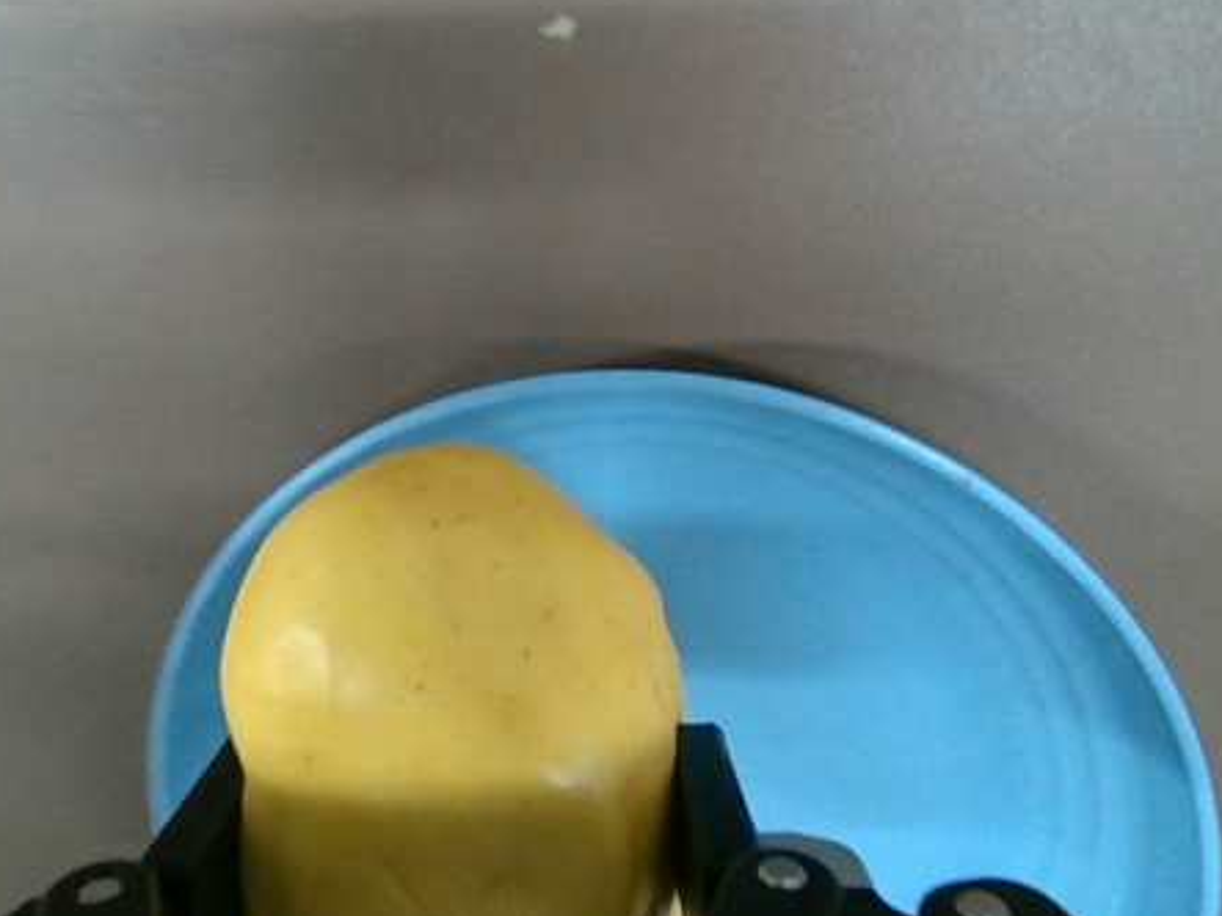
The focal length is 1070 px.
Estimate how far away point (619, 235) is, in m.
0.190
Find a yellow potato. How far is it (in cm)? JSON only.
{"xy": [451, 754], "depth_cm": 12.0}
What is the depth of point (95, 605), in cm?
23.7
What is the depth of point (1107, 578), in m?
0.191
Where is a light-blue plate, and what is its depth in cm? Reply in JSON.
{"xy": [953, 660], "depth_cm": 19.4}
